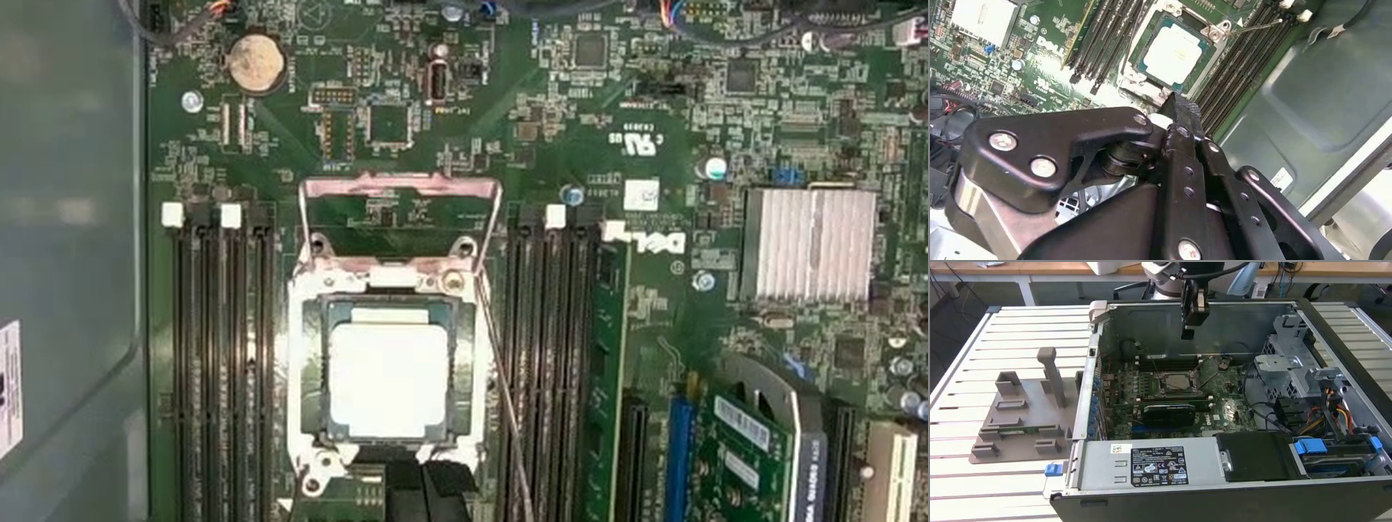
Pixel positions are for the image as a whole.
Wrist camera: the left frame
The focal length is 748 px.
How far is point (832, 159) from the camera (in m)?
0.29
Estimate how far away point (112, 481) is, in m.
0.26
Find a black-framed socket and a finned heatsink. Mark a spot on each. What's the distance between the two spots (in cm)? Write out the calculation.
Black-framed socket: pixel (312, 378), depth ≈ 28.5 cm
Finned heatsink: pixel (807, 240), depth ≈ 27.9 cm
Gap in the image plane ≈ 19.4 cm
Depth gap = 28.5 - 27.9 = 0.6 cm
Distance = √(gap in the image plane² + depth gap²) = √(19.4² + 0.6²) = 19.4 cm
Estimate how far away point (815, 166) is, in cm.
28.6
